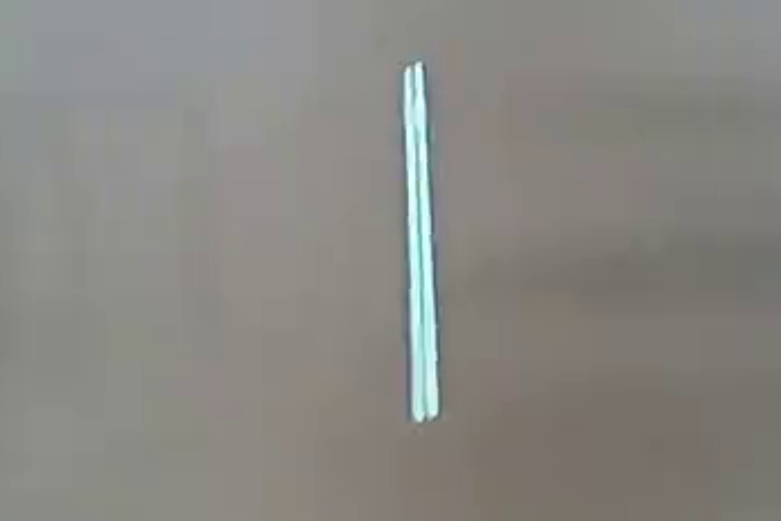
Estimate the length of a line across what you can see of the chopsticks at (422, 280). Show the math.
Real size ≈ 23.3 cm
Endpoints: (417, 61), (426, 422)
Size in pixels = √((426 − 417)² + (422 − 61)²) = 361 px
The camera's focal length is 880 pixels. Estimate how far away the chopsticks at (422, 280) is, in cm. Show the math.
Distance from the camera = focal length × real size ÷ size in pixels = 880 × 23.3 ÷ 361 = 56.8 cm
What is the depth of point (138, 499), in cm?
59.1
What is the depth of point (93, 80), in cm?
52.9
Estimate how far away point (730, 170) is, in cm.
54.7
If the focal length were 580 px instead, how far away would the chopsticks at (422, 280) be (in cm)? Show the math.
Distance from the camera = focal length × real size ÷ size in pixels = 580 × 23.3 ÷ 361 = 37.4 cm
